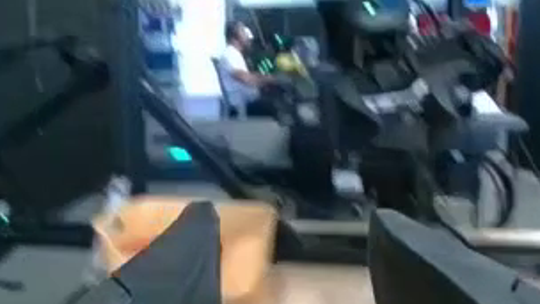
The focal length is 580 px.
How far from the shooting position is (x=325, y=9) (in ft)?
2.042

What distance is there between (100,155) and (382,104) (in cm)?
48.3

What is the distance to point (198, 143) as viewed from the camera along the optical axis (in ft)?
2.531

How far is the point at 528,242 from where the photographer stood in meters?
0.780

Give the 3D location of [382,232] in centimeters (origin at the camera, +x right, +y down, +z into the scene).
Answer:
(1.9, 1.3, 9.8)

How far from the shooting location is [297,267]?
31.32 inches

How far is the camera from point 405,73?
1.965 feet

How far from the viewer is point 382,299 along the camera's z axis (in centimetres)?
9.8

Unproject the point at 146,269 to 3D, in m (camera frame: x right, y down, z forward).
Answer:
(-0.017, 0.016, 0.078)

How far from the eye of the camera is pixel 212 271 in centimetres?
9.0

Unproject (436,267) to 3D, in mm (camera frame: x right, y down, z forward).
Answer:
(22, 16, 80)

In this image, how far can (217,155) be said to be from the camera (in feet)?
2.524

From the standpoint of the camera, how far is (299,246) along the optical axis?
779 mm

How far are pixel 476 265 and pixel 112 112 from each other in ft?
2.392
